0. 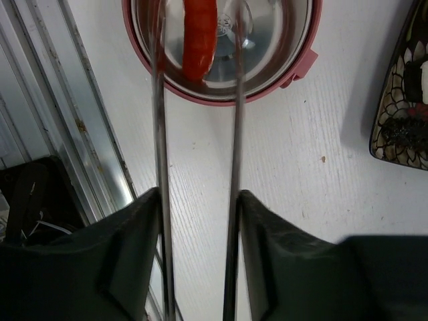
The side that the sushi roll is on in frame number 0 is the right.
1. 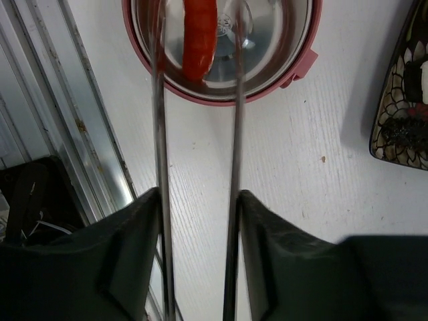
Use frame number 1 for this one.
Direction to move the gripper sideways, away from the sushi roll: left.
